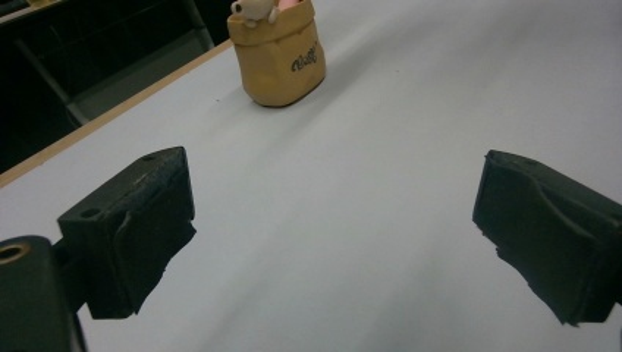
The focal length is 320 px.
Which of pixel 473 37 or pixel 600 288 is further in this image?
pixel 473 37

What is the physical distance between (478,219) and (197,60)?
1.723 ft

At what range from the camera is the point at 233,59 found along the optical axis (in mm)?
436

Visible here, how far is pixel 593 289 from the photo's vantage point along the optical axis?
6.1cm

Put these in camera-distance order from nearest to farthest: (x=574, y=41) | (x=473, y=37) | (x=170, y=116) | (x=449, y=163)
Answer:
1. (x=449, y=163)
2. (x=574, y=41)
3. (x=473, y=37)
4. (x=170, y=116)

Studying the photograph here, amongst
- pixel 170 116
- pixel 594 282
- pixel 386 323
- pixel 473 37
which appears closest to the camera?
pixel 594 282

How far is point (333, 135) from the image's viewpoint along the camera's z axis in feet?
0.81

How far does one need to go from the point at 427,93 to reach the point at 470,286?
169mm

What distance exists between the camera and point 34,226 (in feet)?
0.84

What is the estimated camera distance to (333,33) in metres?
0.41

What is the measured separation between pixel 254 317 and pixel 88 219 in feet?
0.36

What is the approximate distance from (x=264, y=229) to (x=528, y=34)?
29.8 centimetres

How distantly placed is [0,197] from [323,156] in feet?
1.05

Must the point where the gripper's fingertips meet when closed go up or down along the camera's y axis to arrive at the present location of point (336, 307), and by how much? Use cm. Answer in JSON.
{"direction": "down", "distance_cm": 5.9}

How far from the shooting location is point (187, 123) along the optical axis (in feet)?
1.07

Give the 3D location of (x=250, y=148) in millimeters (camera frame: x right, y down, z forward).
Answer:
(-50, -23, 262)

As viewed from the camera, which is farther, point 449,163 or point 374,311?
point 449,163

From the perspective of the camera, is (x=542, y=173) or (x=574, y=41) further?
(x=574, y=41)

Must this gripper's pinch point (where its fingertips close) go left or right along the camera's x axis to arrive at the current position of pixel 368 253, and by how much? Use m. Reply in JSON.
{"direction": "right", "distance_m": 0.020}

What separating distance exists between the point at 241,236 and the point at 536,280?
0.15m

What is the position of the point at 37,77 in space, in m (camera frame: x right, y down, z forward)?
(-1.074, -0.390, 1.239)

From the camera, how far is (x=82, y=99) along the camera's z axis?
1409mm

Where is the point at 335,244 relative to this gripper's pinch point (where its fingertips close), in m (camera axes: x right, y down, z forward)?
(0.003, 0.035, 0.062)

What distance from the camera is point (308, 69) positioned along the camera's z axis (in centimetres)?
29.0

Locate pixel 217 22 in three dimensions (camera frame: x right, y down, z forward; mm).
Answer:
(-499, -823, 1697)

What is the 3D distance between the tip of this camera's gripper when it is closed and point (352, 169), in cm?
10.5

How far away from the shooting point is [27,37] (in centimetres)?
120.5
